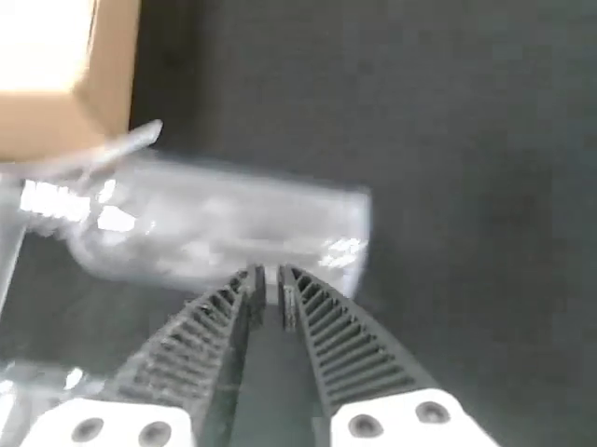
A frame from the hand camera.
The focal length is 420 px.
**What's the camera's distance to the surface at (277, 121)?**
around 183 millimeters

**The surface at (168, 395) is how far from the camera?**
around 82 millimeters

**Which sits in front relative to the camera, the surface at (319, 270) or the surface at (224, 358)?**
the surface at (224, 358)

